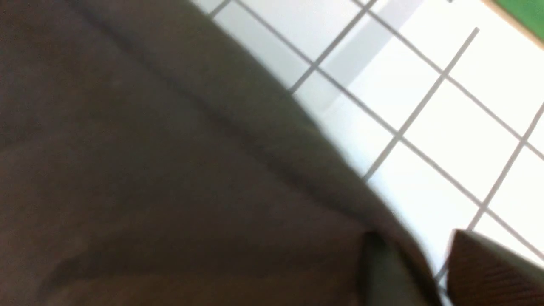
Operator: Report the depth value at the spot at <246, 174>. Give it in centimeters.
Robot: Approx. 14.9 cm.
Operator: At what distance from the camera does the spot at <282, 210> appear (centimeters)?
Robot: Approx. 14.7 cm.
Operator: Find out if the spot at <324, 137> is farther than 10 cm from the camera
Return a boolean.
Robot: True
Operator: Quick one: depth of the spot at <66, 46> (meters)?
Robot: Approx. 0.148 m.
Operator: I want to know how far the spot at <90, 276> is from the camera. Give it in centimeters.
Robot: Approx. 13.7 cm.
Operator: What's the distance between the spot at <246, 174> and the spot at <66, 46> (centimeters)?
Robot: Approx. 8.4 cm.
